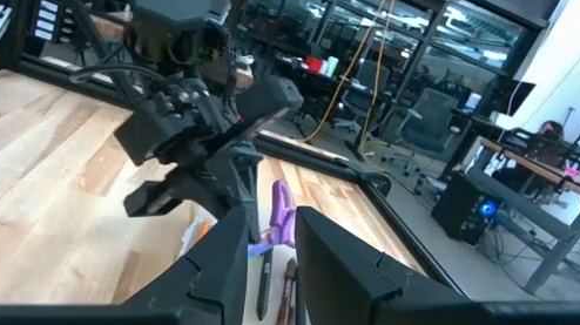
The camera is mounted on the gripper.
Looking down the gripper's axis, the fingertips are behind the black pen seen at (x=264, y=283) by 0.225 metres.
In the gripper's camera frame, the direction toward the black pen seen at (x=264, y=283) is down.
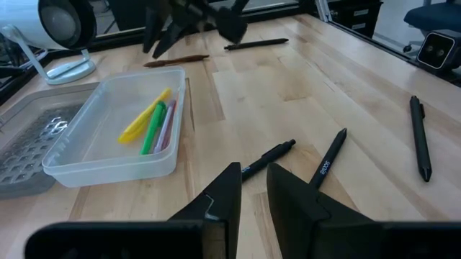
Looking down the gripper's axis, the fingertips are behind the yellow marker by 0.211 metres.
